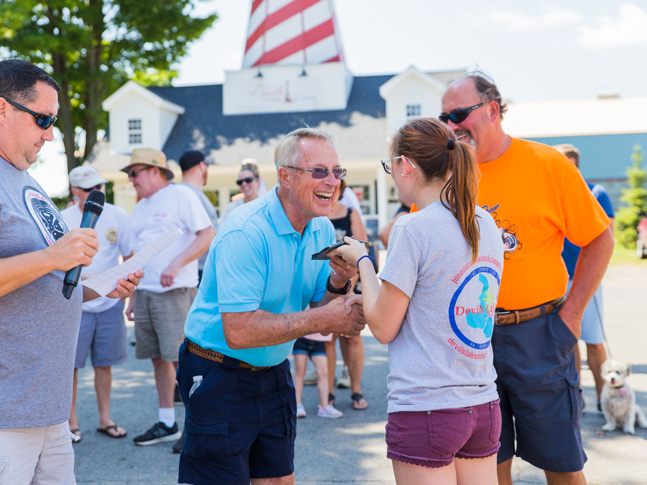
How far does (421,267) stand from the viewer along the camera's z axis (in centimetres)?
200

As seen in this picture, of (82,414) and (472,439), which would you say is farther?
(82,414)

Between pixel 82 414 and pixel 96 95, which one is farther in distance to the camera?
pixel 96 95

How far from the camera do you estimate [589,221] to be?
272 centimetres

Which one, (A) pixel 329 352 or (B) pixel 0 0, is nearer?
(A) pixel 329 352

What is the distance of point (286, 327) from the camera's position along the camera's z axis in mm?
2180

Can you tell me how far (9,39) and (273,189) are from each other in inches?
858

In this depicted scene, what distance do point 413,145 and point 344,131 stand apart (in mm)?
19576

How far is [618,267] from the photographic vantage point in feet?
53.7

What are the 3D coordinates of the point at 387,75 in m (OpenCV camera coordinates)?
(2.67, -6.99, 23.05)

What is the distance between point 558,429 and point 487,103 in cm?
164

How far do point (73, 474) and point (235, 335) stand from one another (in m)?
0.92

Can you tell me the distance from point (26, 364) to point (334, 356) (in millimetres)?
3960

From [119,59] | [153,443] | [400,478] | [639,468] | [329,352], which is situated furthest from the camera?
[119,59]

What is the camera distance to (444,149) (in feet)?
6.91

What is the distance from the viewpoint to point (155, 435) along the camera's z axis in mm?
4573

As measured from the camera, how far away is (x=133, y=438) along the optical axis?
4645 millimetres

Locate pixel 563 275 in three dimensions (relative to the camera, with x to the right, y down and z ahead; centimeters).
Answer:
(123, 17, 280)

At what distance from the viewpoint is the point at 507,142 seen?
2.82 m

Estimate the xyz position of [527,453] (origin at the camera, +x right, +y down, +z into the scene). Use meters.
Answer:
(1.00, 1.04, 2.70)

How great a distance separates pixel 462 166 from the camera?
6.85ft

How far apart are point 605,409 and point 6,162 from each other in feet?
15.0

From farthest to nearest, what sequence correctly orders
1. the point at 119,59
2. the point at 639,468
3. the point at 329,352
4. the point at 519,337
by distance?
1. the point at 119,59
2. the point at 329,352
3. the point at 639,468
4. the point at 519,337
